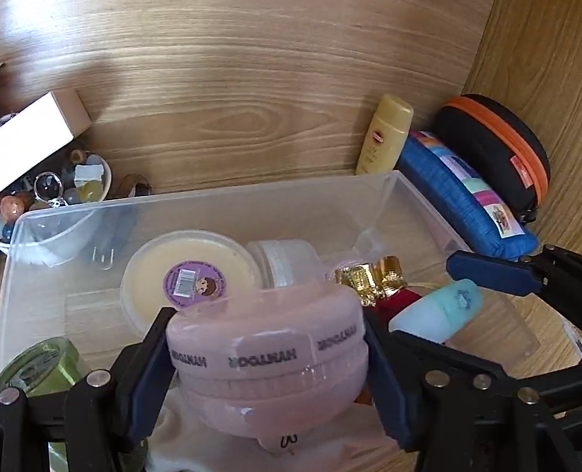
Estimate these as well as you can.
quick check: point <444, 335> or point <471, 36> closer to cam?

point <444, 335>

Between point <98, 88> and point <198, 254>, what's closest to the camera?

point <198, 254>

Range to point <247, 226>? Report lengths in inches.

8.3

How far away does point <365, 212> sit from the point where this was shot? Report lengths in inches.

10.0

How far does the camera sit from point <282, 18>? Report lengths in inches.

9.0

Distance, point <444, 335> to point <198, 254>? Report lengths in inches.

5.0

